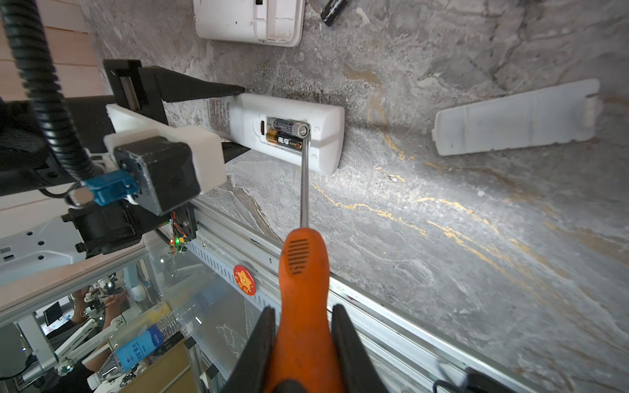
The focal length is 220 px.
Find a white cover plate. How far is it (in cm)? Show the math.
Location: (513, 115)
Edge pixels: (514, 94), (521, 147)
Size in the image = √((521 - 514)² + (147 - 94)²) = 53 px
Real size ≈ 2.5 cm
Distance = focal length × real size / size in the image = 220 × 2.5 / 53 = 10.4 cm
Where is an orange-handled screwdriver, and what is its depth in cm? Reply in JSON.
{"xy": [303, 265], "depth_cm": 8.8}
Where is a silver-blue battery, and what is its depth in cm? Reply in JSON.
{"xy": [287, 125], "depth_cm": 17.8}
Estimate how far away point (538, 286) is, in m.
0.126
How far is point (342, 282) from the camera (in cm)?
22.2
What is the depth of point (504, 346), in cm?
14.7
